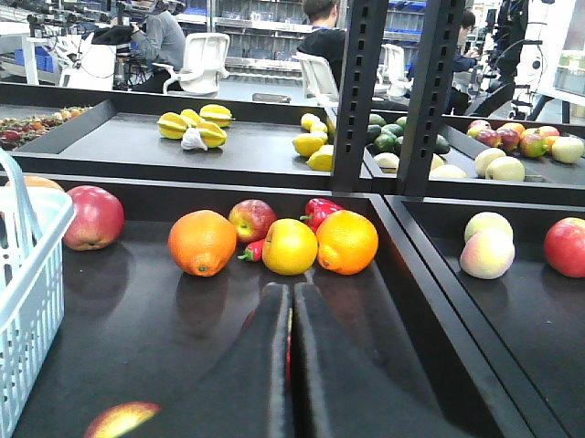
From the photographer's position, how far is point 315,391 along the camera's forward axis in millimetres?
71

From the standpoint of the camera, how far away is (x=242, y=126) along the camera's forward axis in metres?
1.527

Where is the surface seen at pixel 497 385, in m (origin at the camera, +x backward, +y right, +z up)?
(-0.404, 0.182, -0.160)

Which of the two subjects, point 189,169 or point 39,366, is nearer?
point 39,366

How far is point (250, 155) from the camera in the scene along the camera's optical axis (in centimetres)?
122.9

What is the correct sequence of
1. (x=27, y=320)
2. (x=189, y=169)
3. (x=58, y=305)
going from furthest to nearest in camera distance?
(x=189, y=169) → (x=58, y=305) → (x=27, y=320)

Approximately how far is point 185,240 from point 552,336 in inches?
19.56

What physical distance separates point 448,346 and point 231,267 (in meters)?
0.342

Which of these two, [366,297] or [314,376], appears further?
[366,297]

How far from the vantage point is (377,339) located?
1.831 ft

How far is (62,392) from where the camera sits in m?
0.446

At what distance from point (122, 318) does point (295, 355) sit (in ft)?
1.679

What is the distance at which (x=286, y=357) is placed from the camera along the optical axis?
93mm

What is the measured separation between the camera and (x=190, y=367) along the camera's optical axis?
0.491m

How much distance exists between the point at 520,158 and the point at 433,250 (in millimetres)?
957

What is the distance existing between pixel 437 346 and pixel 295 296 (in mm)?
429

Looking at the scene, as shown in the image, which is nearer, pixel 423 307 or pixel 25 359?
pixel 25 359

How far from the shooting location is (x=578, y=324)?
61.5 centimetres

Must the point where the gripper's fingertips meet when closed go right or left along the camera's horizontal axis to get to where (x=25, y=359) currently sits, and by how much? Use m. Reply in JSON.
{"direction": "left", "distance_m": 0.231}

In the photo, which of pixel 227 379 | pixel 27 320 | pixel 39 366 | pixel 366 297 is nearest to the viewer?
pixel 227 379

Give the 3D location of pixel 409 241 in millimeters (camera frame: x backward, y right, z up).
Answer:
(-681, 178, -56)

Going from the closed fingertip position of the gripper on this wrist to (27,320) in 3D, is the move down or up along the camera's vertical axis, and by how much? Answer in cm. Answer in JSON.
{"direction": "down", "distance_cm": 7.0}

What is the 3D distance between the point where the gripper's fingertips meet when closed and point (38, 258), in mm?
337

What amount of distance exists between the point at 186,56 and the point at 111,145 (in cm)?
221.4

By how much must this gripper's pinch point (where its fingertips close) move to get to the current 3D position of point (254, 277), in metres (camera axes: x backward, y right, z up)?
(-0.547, -0.055, -0.079)

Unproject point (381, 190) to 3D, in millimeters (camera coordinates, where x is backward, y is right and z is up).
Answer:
(-920, 183, 29)

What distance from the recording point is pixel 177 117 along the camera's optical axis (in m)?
1.308
